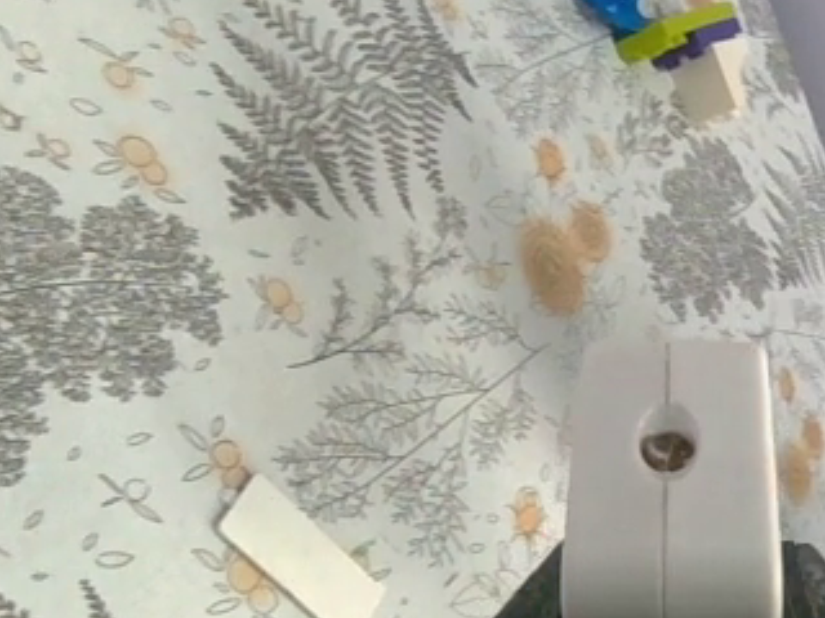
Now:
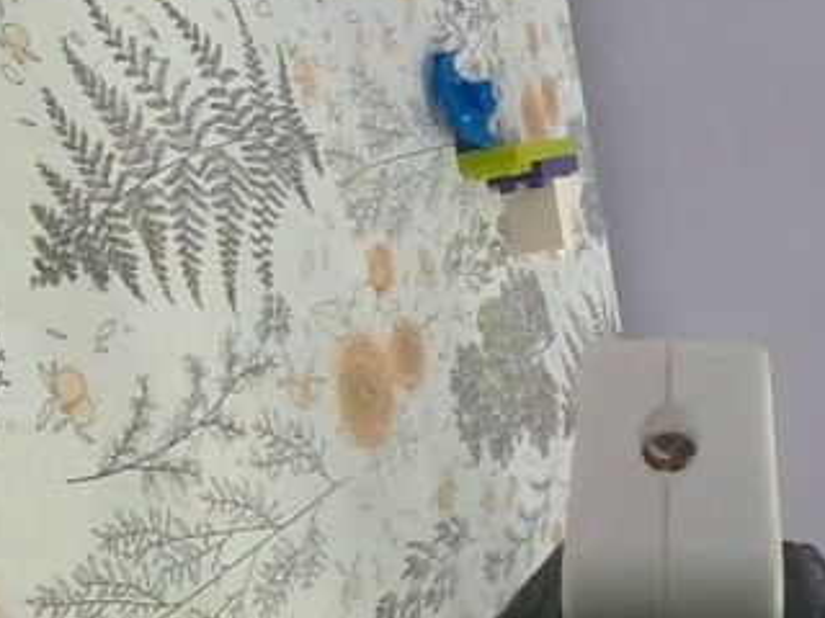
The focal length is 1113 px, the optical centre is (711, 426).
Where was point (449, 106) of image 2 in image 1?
[594, 1]
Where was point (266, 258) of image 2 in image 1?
[434, 167]
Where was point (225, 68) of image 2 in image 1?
[366, 13]
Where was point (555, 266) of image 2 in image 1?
[744, 129]
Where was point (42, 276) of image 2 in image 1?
[239, 211]
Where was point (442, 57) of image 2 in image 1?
out of view
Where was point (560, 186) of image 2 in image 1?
[722, 50]
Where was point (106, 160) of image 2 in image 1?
[275, 110]
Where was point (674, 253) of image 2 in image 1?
out of view
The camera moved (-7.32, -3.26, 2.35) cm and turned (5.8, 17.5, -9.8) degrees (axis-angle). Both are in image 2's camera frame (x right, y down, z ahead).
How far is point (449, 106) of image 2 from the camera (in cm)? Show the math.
In image 1: (594, 1)
Lens distortion: small
Corrected for the turn = (594, 1) rotated by (-5.8, -17.5, 9.8) degrees = (310, 57)
Disparity in x = 310 − 449 = -139 px
Pixels from centre = 310 − 711 = -401 px
Depth = (focal length × move right − pixels from centre × move ahead) ÷ disparity = (1113 × (-7.32) − (-401) × 2.35) ÷ (-139) = (-8147.16 − (-942.35)) ÷ (-139) = -7204.81 ÷ (-139) = 51.8 cm
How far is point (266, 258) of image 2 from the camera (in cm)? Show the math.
In image 1: (434, 167)
Lens distortion: small
Corrected for the turn = (434, 167) rotated by (-5.8, -17.5, 9.8) degrees = (90, 180)
Disparity in x = 90 − 266 = -176 px
Pixels from centre = 90 − 711 = -621 px
Depth = (focal length × move right − pixels from centre × move ahead) ÷ disparity = (1113 × (-7.32) − (-621) × 2.35) ÷ (-176) = (-8147.16 − (-1459.35)) ÷ (-176) = -6687.81 ÷ (-176) = 38.0 cm
